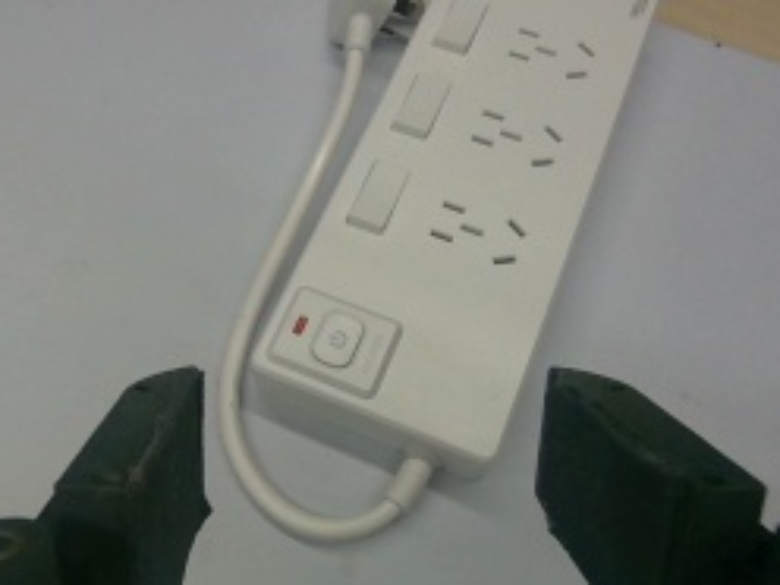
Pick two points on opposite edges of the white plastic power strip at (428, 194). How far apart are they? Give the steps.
Actual span ~ 8.4 cm
Endpoints: (347, 165), (569, 245)
Span in pixels = sqrt((569 - 347)**2 + (245 - 165)**2) = 236 px
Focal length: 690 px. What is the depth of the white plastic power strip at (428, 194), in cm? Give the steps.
Distance from the camera = focal length * actual span / span in pixels = 690 * 8.4 / 236 = 24.6 cm
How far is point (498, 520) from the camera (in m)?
0.230
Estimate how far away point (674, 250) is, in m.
0.263
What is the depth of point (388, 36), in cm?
30.1
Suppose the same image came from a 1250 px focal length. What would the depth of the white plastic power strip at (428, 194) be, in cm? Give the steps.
Distance from the camera = focal length * actual span / span in pixels = 1250 * 8.4 / 236 = 44.5 cm
